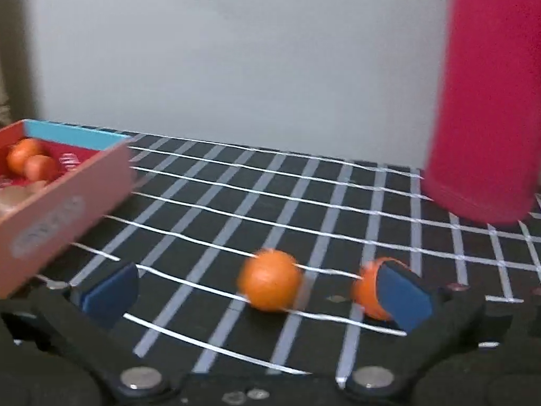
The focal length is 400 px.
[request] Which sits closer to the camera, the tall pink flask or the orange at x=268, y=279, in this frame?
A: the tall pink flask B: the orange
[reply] B
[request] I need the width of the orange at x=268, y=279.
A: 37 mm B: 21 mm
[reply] A
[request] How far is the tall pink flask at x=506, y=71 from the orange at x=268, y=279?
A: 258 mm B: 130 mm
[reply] A
